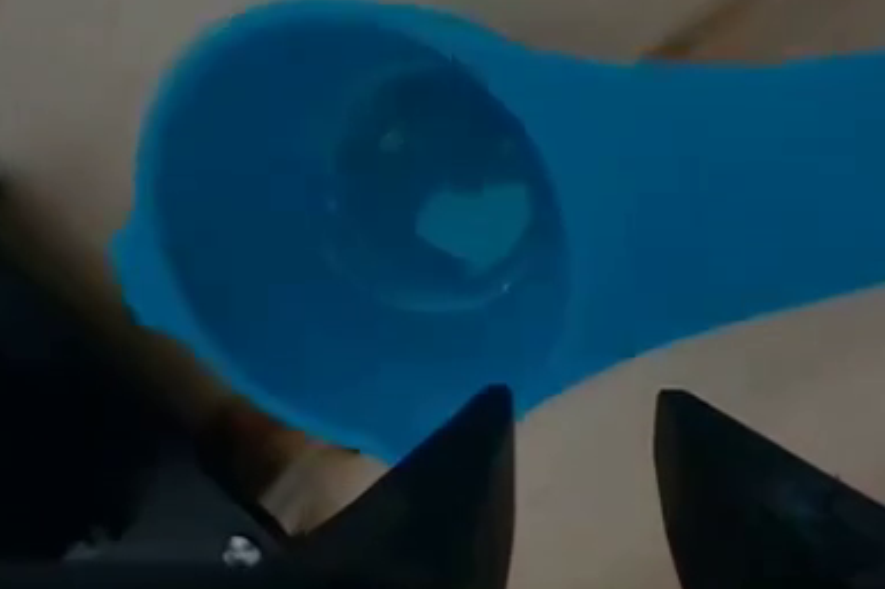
I need to move sideways to line up with the light blue measuring cup at (386, 202), and the move is thirty-seven millimetres to the left.
In the end effector frame, the vertical misalignment between the approach axis and the light blue measuring cup at (386, 202) is twenty-five millimetres up.
The forward offset of the light blue measuring cup at (386, 202) from the gripper's fingertips along the gripper's pointing direction is forty millimetres.
